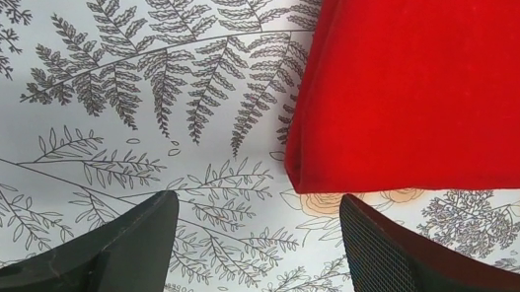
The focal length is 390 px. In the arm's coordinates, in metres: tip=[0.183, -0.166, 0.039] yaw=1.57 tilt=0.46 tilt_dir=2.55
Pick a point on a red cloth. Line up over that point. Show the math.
Red cloth: pixel (442, 80)
Where the gripper would land: (239, 167)
Offset right in the picture ≈ 0.081 m
Offset up in the picture ≈ 0.039 m
Picture right, in the arm's axes = (cos(yaw), sin(yaw)) = (cos(1.57), sin(1.57)) = (0.001, 1.000)
Picture up, in the arm's axes = (-sin(yaw), cos(yaw)) = (-1.000, 0.001)
Move = offset right × picture right + offset up × picture up = 0.081 × (0.001, 1.000) + 0.039 × (-1.000, 0.001) = (-0.039, 0.081) m
Goal = tip + move = (0.183, -0.166) + (-0.039, 0.081) = (0.144, -0.085) m
Distance to move = √((-0.039)² + 0.081²) = 0.090 m
Lined up to begin with (within 0.02 m)? 0.090 ≥ 0.02, so no
